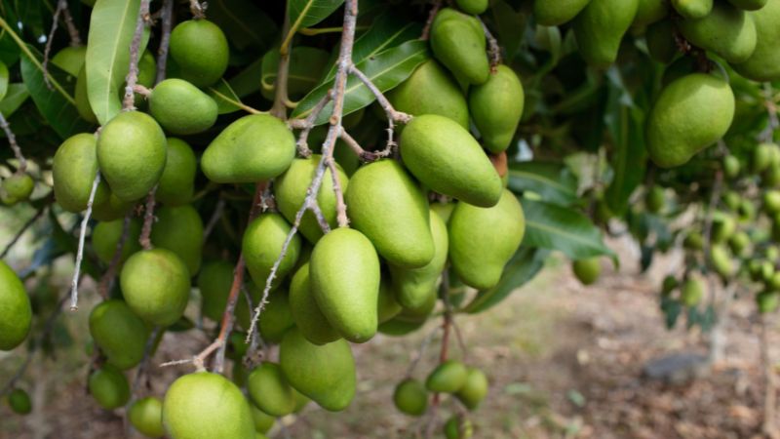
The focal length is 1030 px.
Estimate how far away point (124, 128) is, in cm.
83.2
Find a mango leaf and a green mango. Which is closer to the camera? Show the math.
Mango leaf: at (376, 72), depth ≈ 95.7 cm
Green mango: at (347, 282), depth ≈ 79.9 cm
Compare the depths: 79.9 < 95.7
Closer to the camera: green mango
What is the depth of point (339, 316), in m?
0.805
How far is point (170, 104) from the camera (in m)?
0.862
